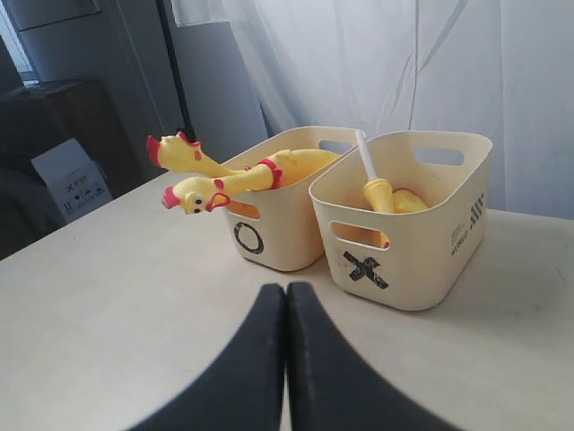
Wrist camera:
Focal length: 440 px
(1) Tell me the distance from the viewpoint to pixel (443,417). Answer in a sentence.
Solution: The camera sees pixel (443,417) at a depth of 41.3 centimeters.
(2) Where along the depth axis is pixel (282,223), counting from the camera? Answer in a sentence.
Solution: In camera coordinates, pixel (282,223) has a depth of 60.8 centimeters.
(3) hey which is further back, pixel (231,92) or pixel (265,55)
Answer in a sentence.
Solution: Of the pair pixel (231,92) and pixel (265,55), the one farther out is pixel (231,92).
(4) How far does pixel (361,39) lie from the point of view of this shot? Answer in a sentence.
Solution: Pixel (361,39) appears at a camera distance of 85.5 centimeters.
